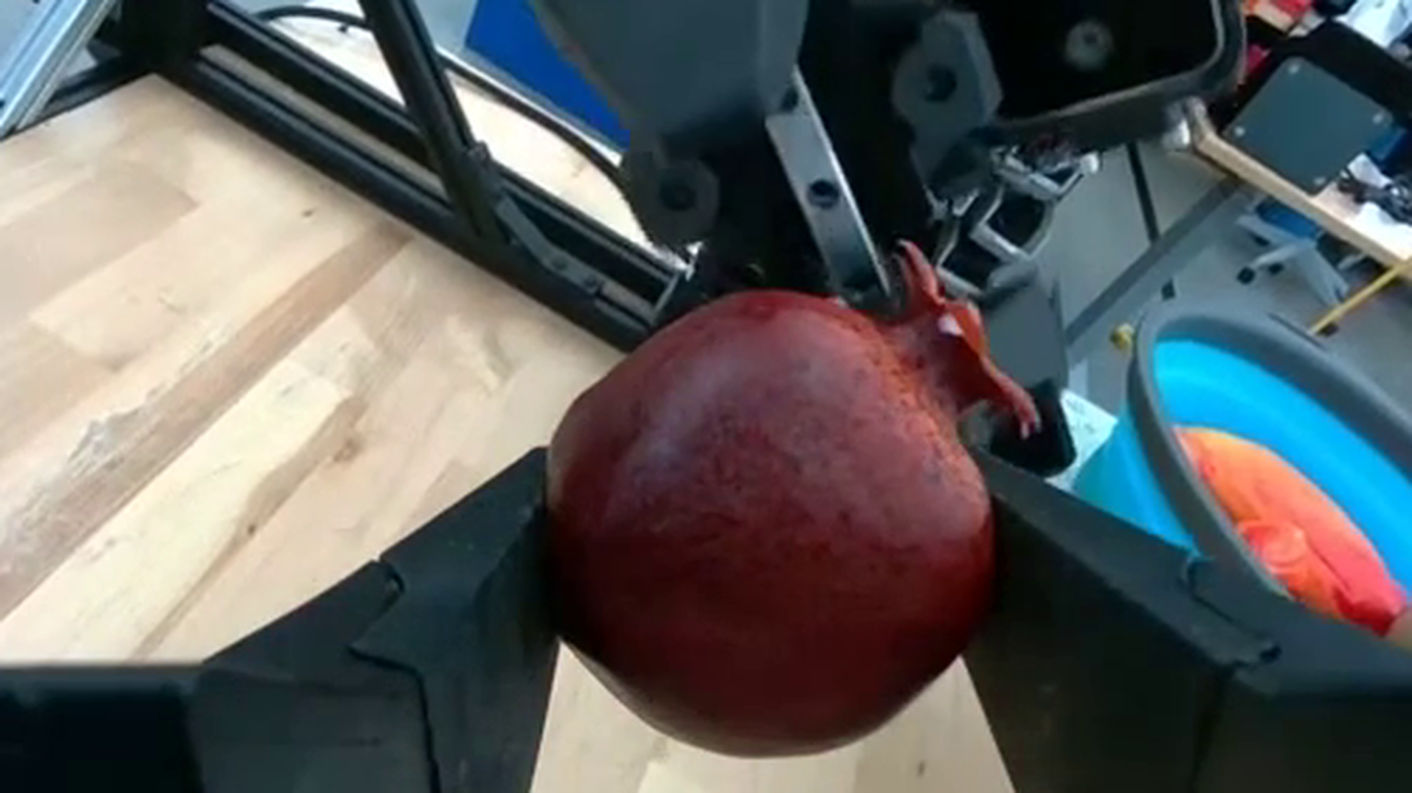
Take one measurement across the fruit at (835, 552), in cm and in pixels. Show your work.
Physical span ≈ 3.8 cm
Edges: (654, 338), (938, 673)
Span in pixels = sqrt((938 - 654)^2 + (673 - 338)^2) = 439 px
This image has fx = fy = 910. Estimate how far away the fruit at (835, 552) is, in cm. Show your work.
Depth = focal length * physical span / span in pixels = 910 * 3.8 / 439 = 7.9 cm
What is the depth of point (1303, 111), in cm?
172.1
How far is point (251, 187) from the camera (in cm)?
50.3
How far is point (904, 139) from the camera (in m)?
0.172
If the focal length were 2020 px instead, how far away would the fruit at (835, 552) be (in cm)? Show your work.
Depth = focal length * physical span / span in pixels = 2020 * 3.8 / 439 = 17.5 cm
